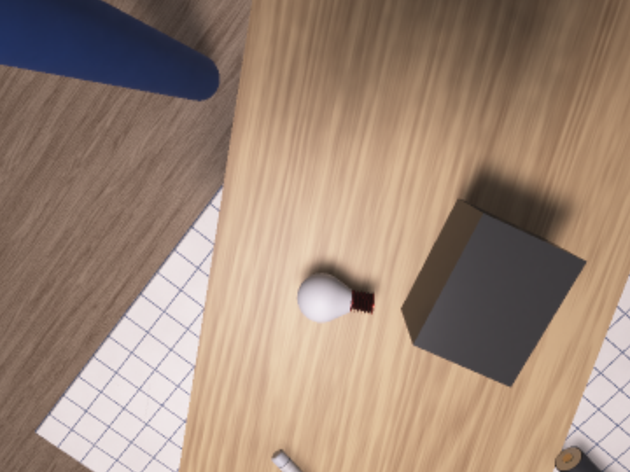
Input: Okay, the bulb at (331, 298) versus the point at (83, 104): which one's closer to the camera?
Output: The bulb at (331, 298) is closer.
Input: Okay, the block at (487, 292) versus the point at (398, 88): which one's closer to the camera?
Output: The block at (487, 292) is closer.
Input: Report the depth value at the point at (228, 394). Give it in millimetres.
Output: That's 374 millimetres.
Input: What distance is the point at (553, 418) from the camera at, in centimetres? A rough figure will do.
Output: Maybe 37 centimetres.
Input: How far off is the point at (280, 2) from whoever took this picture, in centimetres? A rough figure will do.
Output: 33 centimetres, roughly.
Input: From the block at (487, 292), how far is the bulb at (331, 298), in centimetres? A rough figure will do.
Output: 9 centimetres
